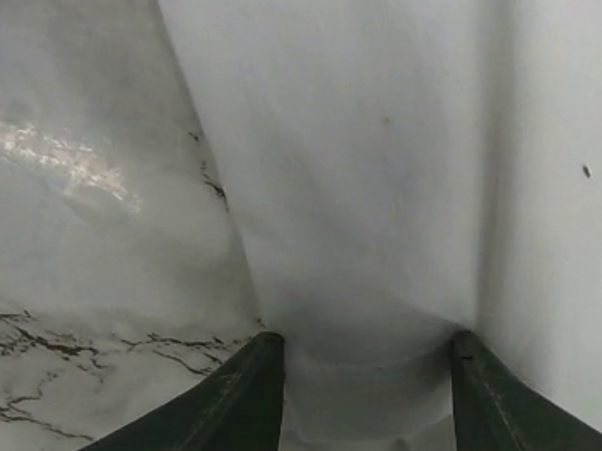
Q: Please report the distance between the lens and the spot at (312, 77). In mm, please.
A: It's roughly 137 mm from the lens.
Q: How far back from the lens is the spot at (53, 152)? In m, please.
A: 0.141 m, roughly.
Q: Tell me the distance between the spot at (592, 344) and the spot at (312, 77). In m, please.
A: The distance is about 0.094 m.
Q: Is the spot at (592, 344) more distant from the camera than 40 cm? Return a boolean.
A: False
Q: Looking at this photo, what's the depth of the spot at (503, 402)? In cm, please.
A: Estimated at 9.7 cm.
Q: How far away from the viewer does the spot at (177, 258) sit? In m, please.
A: About 0.149 m from the camera.
